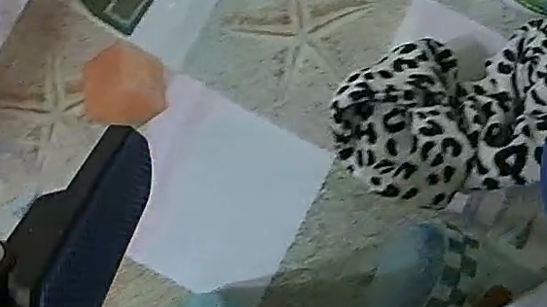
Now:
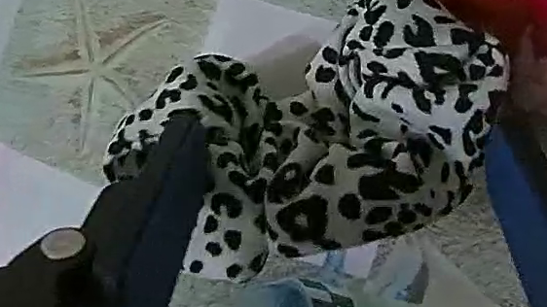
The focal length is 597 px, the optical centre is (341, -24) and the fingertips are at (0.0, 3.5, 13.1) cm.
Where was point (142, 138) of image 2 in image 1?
[388, 91]
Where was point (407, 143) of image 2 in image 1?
out of view
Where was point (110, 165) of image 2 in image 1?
[346, 109]
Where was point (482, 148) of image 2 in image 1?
out of view
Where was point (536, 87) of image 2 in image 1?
out of view
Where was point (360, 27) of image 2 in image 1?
[541, 39]
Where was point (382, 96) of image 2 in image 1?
out of view
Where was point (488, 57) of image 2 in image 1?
out of view
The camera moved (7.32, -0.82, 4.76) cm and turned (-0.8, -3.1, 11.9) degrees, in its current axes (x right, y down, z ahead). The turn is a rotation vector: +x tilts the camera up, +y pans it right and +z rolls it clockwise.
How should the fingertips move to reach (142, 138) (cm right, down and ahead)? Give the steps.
Match in image 1: (388, 91)
Lens distortion: large, but it mostly cancels out here
Without the rotation = (388, 91) rotated by (0.8, 3.1, -11.9) degrees = (442, 68)
Parallax in x = 442 − 142 = 300 px
Pixels from centre = 442 − 341 = 101 px
Depth = (focal length × move right − pixels from centre × move ahead) ÷ parallax = (597 × 7.32 − 101 × 4.76) ÷ 300 = (4370.04 − 480.76) ÷ 300 = 3889.28 ÷ 300 = 13.0 cm
Right of the camera ≈ -4.6 cm
Down from the camera ≈ 3.8 cm
Offset = (right, down, depth) − fingertips = (-4.6, 3.8, 13.0) − (0.0, 3.5, 13.1) = (-4.6, 0.3, -0.1) cm
Is that point where the fingertips would close? maybe
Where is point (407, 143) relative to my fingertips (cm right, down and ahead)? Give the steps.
Match in image 1: out of view, so can't triangulate
Depth ≈ 12.0 cm
Right of the camera ≈ 1.4 cm
Down from the camera ≈ 3.5 cm
Offset = (right, down, depth) − fingertips = (1.4, 3.5, 12.0) − (0.0, 3.5, 13.1) = (1.4, 0.0, -1.1) cm
Is that point where the fingertips would close? yes
